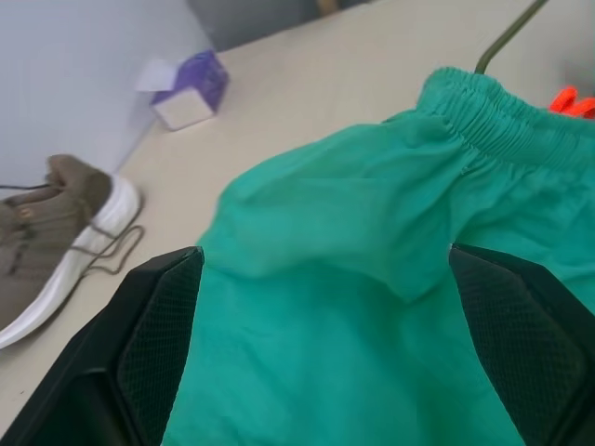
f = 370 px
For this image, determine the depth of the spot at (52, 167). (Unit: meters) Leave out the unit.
0.435
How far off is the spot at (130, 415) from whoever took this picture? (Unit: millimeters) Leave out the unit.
61
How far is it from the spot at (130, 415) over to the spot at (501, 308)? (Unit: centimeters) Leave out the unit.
7.5
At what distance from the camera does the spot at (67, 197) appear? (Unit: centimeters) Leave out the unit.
42.5
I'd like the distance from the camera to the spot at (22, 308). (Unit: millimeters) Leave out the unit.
393
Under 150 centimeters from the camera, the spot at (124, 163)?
yes
